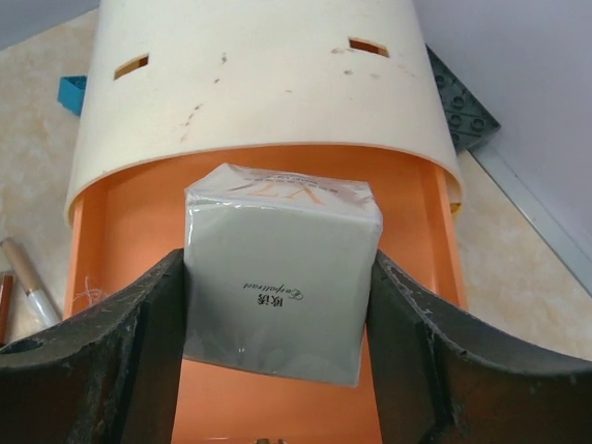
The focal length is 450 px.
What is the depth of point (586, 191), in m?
0.400
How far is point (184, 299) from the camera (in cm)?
12.8
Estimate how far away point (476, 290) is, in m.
0.404
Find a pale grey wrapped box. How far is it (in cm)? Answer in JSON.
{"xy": [282, 259], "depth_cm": 12.7}
